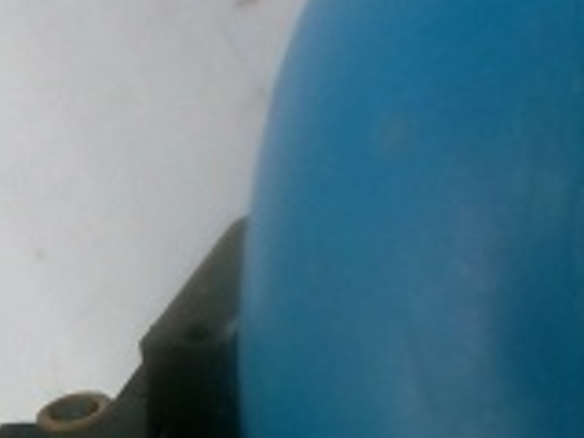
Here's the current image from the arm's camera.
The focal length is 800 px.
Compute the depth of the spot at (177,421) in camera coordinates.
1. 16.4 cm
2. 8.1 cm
2. 8.1 cm
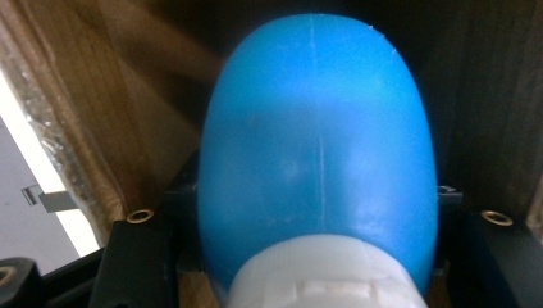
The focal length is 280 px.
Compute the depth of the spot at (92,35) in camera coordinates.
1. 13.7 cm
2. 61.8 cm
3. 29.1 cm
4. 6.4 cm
4. 6.4 cm
